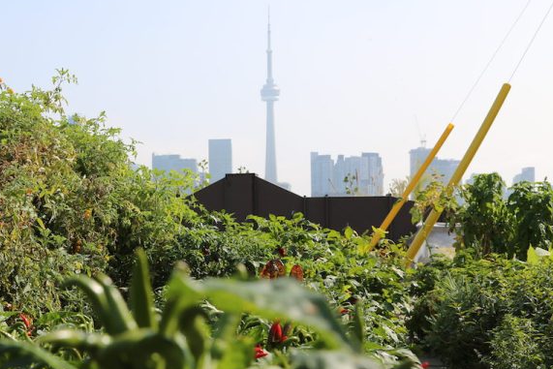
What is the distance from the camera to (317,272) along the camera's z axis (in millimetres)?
4406

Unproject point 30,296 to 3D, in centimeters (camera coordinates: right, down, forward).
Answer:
(-123, 56, 379)

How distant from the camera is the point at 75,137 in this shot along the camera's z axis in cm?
513

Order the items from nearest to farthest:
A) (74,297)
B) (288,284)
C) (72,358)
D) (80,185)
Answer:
(288,284) < (72,358) < (74,297) < (80,185)

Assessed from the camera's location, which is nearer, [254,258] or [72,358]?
[72,358]

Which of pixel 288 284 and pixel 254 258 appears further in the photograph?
pixel 254 258

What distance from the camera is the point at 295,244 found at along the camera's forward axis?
4894 mm

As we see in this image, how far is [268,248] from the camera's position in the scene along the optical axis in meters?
4.82

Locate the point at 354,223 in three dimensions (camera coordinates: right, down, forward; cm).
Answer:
(137, 68, 1327)

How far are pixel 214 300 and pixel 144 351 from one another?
93 mm

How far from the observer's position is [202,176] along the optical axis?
22.5 ft

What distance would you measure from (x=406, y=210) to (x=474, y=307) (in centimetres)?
850

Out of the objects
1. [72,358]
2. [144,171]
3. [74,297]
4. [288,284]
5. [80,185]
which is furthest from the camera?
[144,171]

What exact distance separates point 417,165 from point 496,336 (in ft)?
33.6

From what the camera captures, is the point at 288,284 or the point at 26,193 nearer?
the point at 288,284

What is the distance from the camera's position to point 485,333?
4.52 m

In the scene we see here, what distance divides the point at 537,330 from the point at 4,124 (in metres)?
3.24

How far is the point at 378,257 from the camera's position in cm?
591

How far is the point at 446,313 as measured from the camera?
15.9ft

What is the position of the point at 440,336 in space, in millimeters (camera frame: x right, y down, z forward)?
(1038, 965, 4809)

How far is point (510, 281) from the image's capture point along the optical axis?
4.88 meters

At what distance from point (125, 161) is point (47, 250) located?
5.09 feet

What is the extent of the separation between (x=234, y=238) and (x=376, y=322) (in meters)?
1.78
